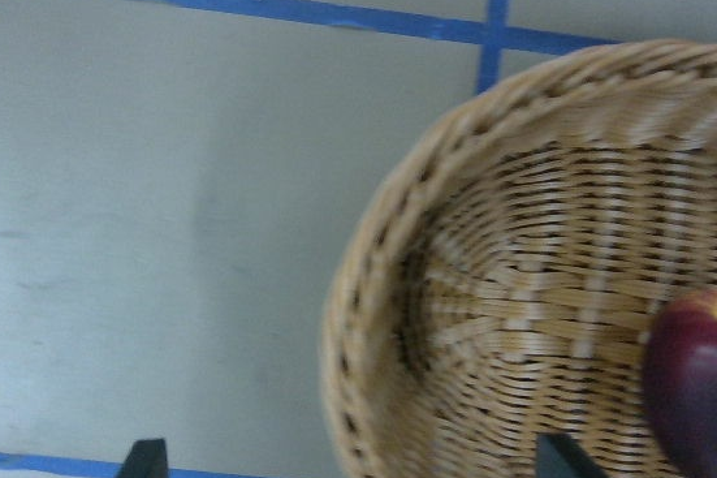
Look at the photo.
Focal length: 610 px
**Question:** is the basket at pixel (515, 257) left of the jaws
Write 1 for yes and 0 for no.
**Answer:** 0

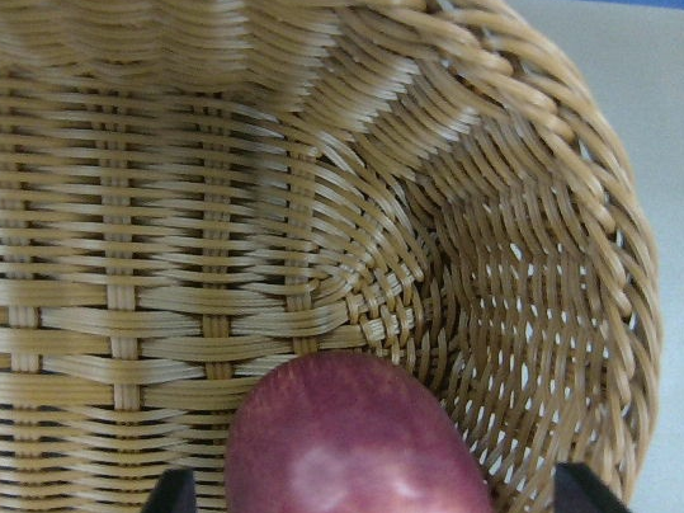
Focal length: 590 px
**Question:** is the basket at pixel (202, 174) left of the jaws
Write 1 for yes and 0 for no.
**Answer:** 1

